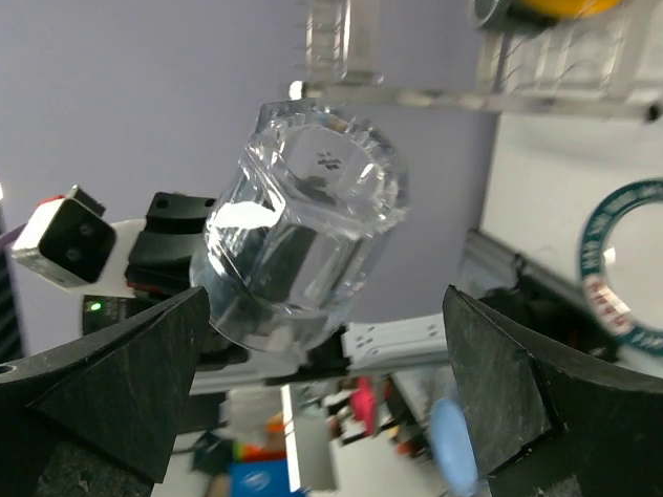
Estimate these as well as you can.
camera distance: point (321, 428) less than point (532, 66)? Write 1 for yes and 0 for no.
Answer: 0
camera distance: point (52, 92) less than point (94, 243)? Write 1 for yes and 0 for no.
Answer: 0
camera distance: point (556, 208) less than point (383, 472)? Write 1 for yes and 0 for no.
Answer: 1
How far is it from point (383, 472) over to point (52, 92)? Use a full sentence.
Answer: From point (383, 472) to point (52, 92) it is 2209 mm.
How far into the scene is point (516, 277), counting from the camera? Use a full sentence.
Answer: Looking through the camera, point (516, 277) is about 722 mm away.
